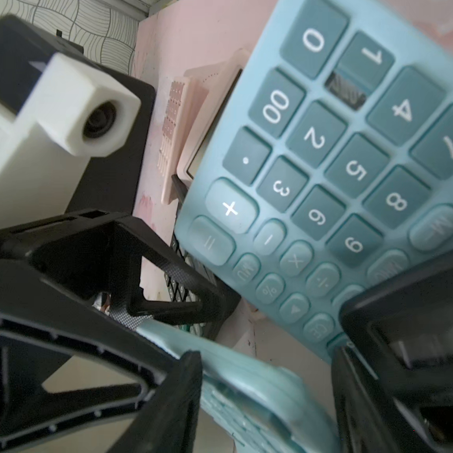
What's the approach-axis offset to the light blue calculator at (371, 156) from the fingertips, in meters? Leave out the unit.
0.023

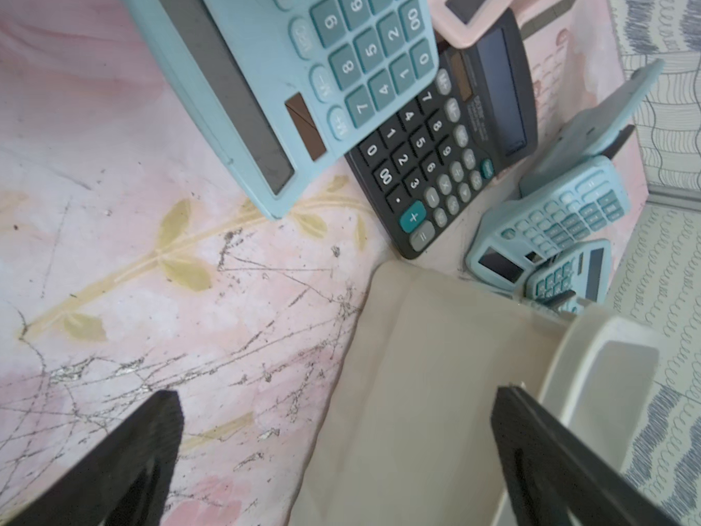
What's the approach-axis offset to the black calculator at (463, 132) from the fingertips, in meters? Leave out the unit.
0.191

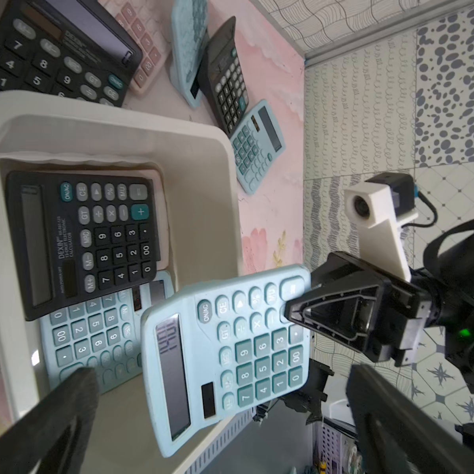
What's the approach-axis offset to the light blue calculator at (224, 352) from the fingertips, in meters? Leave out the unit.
0.083

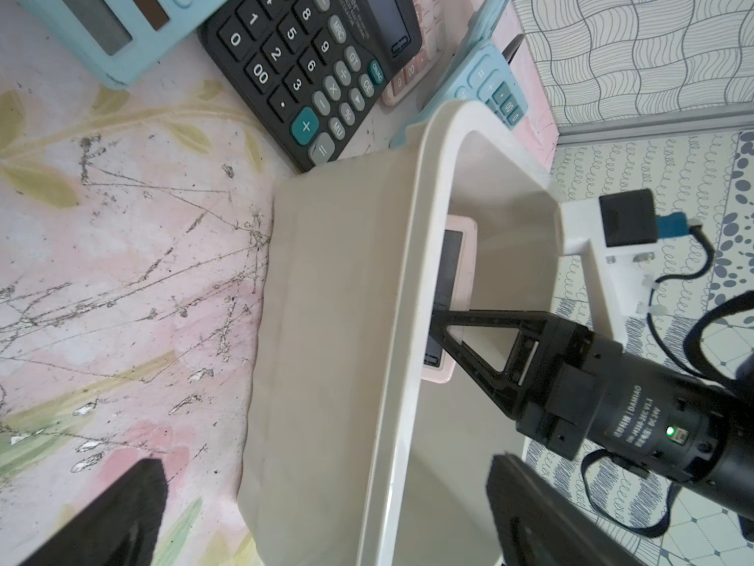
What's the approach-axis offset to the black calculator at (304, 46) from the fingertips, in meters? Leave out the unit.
0.211

